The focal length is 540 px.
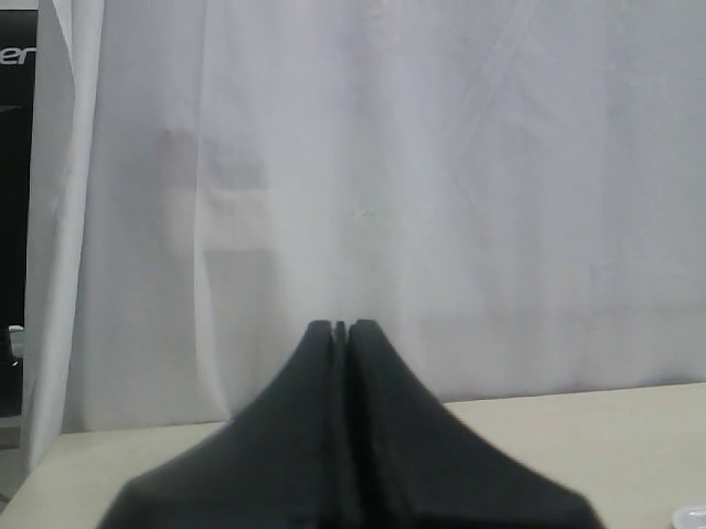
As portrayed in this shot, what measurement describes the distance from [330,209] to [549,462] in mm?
376

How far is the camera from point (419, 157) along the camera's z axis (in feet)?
2.245

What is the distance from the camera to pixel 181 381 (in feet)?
2.205

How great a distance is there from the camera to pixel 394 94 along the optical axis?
0.669 metres

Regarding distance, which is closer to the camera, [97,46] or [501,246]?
[97,46]

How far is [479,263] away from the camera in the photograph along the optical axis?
0.715m

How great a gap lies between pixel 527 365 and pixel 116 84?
627mm

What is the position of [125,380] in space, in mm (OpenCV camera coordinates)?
(-273, 171, 664)

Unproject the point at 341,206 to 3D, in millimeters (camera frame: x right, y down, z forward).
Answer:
(-11, -42, 674)

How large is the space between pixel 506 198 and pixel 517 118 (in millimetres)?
103

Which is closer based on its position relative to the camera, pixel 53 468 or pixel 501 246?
pixel 53 468

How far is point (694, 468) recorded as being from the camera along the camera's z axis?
0.571 meters

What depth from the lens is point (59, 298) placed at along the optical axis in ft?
2.076

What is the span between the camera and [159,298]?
2.143 feet

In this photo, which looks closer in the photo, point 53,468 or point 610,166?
point 53,468

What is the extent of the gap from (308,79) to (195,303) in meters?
0.301

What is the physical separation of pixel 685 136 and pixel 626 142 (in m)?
0.083

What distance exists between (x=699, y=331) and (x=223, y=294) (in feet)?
2.171

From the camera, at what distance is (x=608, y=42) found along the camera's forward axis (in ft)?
2.280

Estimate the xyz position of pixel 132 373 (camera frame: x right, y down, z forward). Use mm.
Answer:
(-264, 162, 664)

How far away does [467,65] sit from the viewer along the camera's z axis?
67.8 cm
